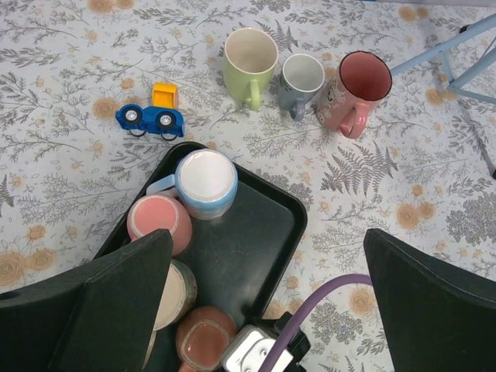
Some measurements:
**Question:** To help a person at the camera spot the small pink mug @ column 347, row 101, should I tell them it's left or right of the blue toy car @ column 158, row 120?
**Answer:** Right.

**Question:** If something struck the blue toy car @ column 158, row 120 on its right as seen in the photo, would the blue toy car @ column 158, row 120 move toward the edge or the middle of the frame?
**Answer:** The edge.

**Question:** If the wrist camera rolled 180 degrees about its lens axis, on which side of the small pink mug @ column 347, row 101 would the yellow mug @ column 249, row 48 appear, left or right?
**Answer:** Right.

